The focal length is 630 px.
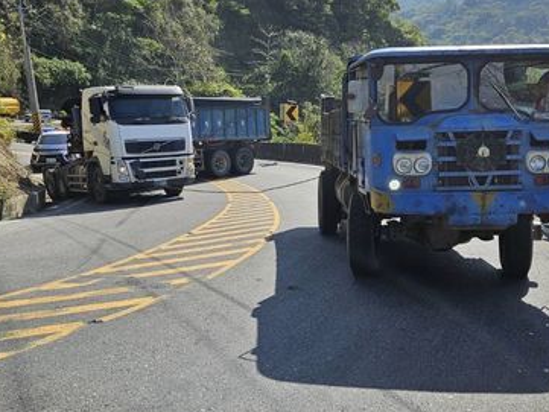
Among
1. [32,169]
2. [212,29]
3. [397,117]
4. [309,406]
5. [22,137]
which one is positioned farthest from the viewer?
[212,29]

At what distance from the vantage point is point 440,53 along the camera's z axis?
620 centimetres

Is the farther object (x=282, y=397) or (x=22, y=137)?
(x=22, y=137)

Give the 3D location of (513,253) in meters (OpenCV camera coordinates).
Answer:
(2.57, 0.50, 6.73)

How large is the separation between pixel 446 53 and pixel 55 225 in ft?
26.9

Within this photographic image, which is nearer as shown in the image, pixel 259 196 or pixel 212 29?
pixel 259 196

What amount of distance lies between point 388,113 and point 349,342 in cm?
240

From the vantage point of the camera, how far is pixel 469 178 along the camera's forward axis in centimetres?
594

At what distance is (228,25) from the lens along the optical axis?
7440 centimetres

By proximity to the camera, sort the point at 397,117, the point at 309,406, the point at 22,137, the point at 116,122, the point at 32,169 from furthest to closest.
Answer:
the point at 22,137, the point at 32,169, the point at 116,122, the point at 397,117, the point at 309,406

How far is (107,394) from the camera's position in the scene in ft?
13.3

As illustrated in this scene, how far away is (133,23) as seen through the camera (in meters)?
52.7

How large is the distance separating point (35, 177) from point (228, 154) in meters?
7.38

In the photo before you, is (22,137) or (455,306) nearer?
(455,306)

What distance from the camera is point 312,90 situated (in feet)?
180

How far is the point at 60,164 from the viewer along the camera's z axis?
18291 mm

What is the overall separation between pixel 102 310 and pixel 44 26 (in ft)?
153

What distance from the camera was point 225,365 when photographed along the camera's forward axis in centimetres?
456

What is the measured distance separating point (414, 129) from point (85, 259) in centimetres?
467

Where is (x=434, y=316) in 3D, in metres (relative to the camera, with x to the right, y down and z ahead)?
(1.43, 0.99, 5.65)

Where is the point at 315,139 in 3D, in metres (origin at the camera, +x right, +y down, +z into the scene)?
(2.43, -3.96, 36.99)

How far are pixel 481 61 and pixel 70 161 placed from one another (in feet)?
44.6

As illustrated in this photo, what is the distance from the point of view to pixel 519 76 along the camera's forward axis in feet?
20.4
